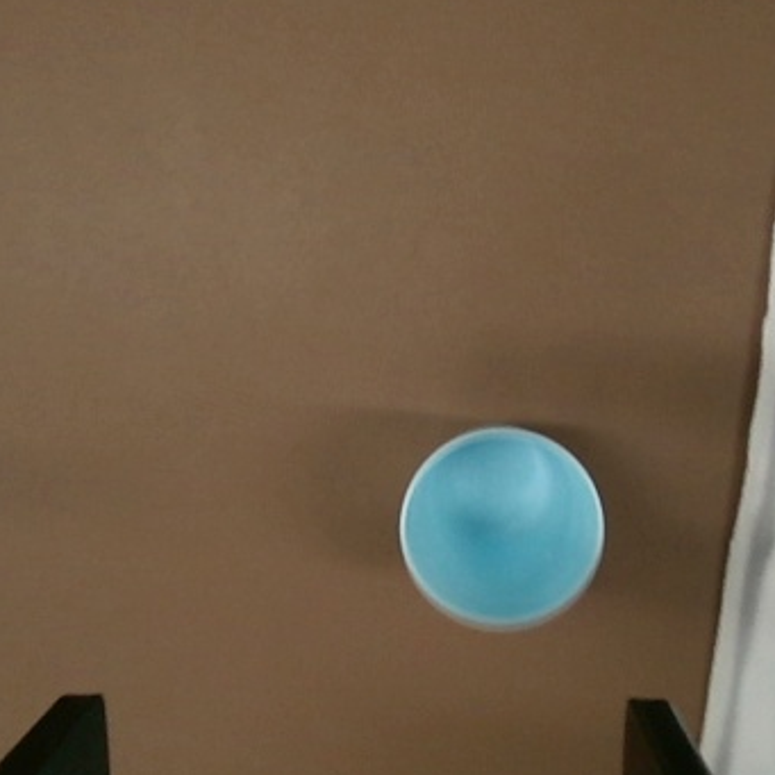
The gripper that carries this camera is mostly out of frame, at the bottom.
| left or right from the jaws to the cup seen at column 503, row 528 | right |
